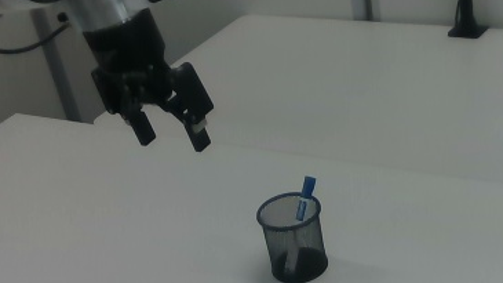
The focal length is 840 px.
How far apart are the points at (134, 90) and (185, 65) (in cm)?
8.1
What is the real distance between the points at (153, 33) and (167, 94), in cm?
7.0
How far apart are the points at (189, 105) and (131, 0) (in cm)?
12.3
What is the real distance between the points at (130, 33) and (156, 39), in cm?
3.4
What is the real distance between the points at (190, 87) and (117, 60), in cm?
8.0
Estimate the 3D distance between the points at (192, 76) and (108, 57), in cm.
8.9
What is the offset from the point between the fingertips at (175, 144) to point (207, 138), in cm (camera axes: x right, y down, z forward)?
4.4, -0.4, -3.7
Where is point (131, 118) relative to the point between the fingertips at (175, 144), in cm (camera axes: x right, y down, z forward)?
-5.2, -3.1, 0.2
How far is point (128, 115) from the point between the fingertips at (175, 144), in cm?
6.3
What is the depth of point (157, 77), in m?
0.903
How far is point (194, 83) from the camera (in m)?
0.903
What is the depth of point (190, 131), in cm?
93.5
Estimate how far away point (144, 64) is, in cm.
89.0
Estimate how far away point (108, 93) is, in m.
0.970
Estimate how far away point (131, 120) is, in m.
0.986
